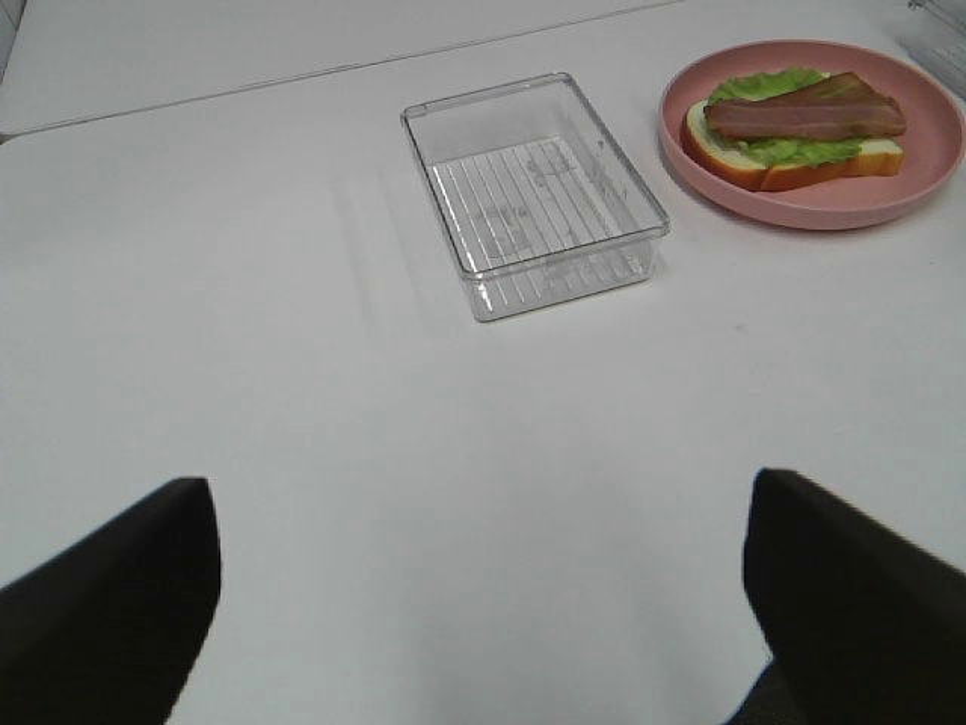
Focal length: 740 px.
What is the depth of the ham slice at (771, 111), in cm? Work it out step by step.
True size ≈ 13.7 cm
Edge pixels: (705, 116), (895, 102)
Size in the image = √((895 − 705)² + (116 − 102)²) = 191 px
Distance = focal length × true size ÷ size in the image = 740 × 13.7 ÷ 191 = 53.1 cm
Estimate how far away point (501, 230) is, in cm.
53.2
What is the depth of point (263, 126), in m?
0.64
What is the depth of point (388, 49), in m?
0.71
